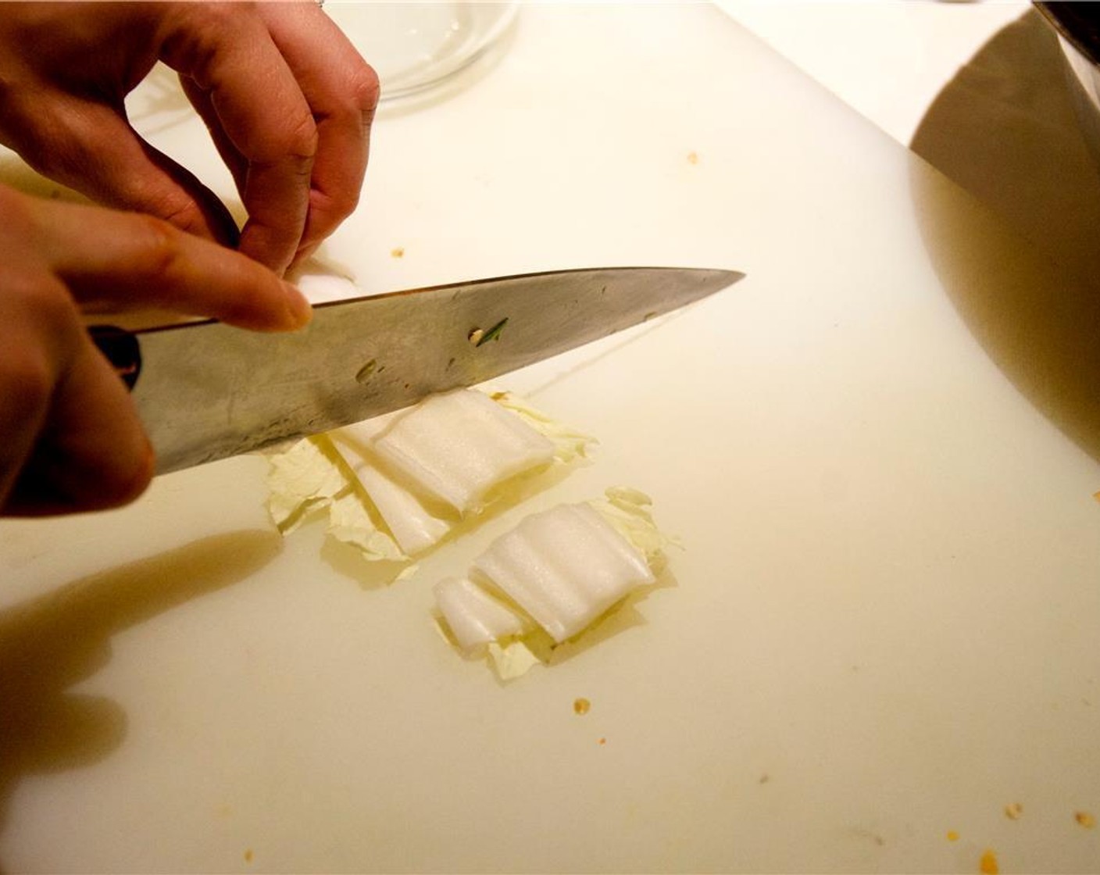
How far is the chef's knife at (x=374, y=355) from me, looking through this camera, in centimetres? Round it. 38 centimetres
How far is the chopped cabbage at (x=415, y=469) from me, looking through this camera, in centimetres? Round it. 40 centimetres
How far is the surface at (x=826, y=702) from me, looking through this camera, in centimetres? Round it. 38 centimetres
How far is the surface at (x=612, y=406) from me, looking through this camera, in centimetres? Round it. 44 centimetres
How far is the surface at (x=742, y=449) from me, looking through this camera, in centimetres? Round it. 43 centimetres
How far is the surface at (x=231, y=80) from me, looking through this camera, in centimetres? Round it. 38 centimetres
